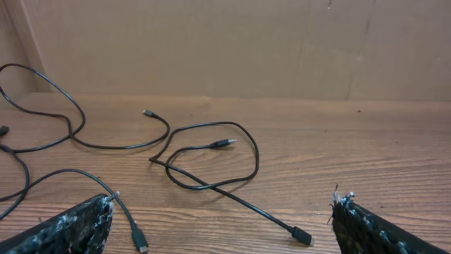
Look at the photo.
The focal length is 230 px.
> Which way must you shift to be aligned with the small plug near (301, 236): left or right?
My answer: right.
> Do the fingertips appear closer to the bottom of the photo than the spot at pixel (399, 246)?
No.
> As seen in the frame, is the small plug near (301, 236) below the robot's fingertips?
Yes.
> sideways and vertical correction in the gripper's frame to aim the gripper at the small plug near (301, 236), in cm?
The gripper should go 8 cm right and 15 cm down.
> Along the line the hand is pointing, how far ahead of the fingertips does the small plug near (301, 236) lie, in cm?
About 10 cm, forward only.
